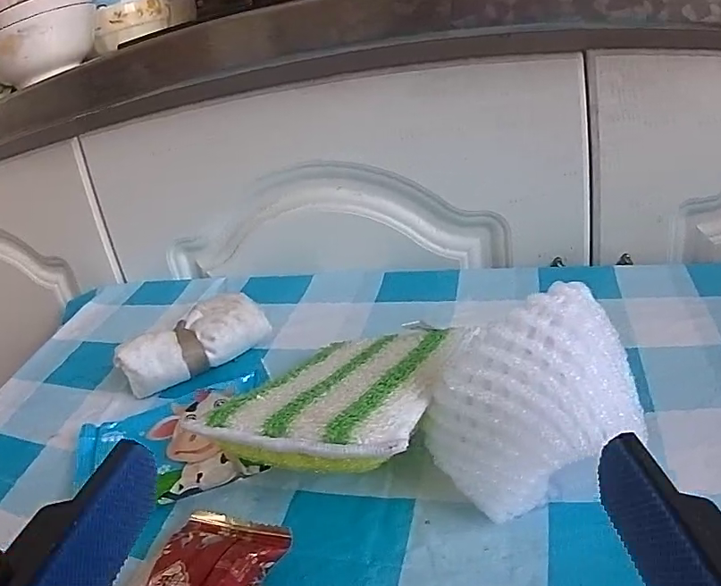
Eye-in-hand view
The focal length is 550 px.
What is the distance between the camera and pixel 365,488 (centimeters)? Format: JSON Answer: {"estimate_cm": 24.0}
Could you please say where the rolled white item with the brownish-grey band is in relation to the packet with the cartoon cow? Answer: The rolled white item is just behind the packet with the cartoon cow.
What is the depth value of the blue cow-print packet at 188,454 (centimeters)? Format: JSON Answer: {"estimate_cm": 25.1}
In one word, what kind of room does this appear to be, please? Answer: Kitchen
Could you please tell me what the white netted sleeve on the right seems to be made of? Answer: It seems to be made of soft, stretchy plastic foam.
